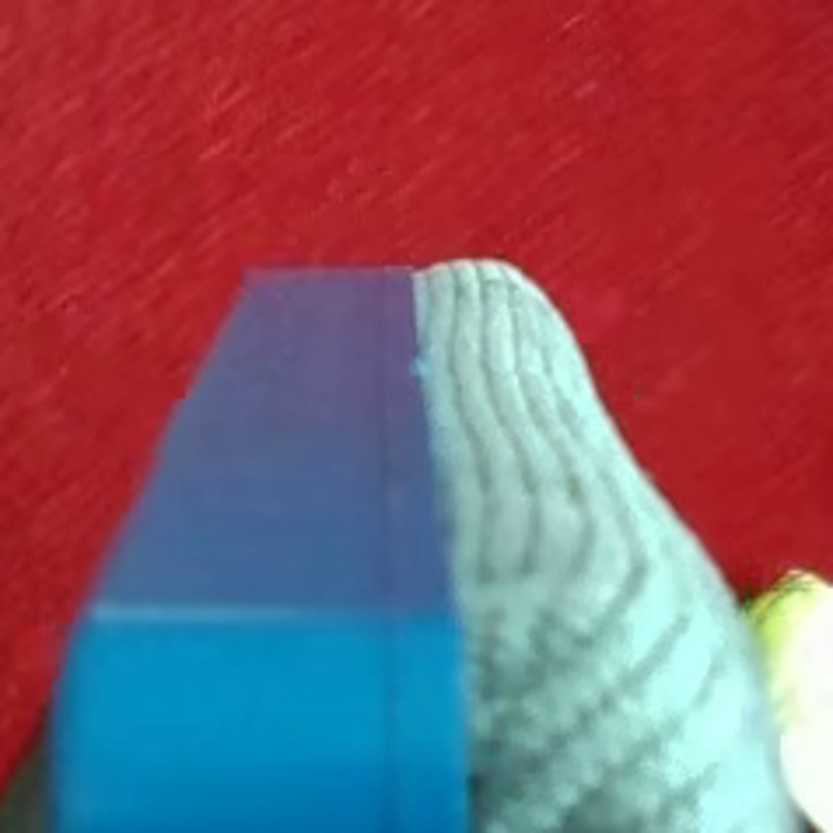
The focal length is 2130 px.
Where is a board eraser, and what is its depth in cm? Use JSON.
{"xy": [264, 719], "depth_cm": 7.1}
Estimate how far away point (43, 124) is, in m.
0.277
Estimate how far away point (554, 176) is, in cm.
31.4
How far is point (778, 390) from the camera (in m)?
0.333
